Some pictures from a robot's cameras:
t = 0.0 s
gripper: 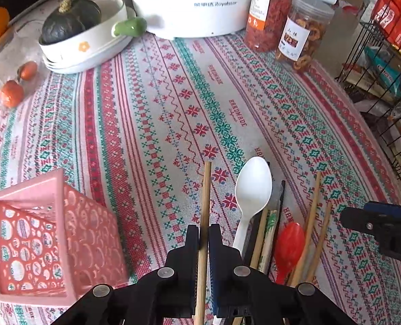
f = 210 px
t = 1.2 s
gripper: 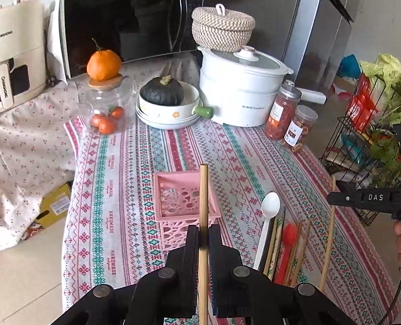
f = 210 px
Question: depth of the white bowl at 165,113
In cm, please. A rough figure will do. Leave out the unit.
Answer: 47

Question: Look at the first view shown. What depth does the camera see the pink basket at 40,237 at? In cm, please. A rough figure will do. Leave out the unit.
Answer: 14

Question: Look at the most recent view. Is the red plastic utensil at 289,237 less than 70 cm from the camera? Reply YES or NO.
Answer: YES

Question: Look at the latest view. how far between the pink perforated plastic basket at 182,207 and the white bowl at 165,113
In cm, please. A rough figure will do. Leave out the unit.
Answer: 24

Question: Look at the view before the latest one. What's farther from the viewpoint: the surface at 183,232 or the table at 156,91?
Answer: table at 156,91

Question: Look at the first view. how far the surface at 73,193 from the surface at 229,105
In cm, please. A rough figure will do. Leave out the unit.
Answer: 20

